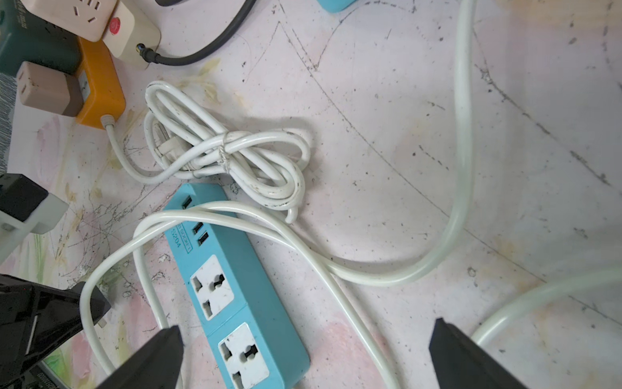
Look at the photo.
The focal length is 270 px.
Any idea how far the spot at pixel (177,305) is from the spot at pixel (2,4), in mm? Return JSON. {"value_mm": 326}
Tell me if the spot at pixel (493,303) is nearer to the camera than 80 mm. Return JSON. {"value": false}
Checking: how far is the spot at pixel (328,74) from my camera right now, in mm? Return JSON. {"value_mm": 196}
Work out how far the spot at pixel (2,4) is from the camera's viewpoint. Report lengths in mm. Return JSON. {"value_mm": 250}
Out of the spot at pixel (177,305) and the spot at pixel (404,179), which is closer in? Return JSON. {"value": "spot at pixel (404,179)"}
The spot at pixel (396,255) — depth, in mm? Return JSON. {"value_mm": 172}
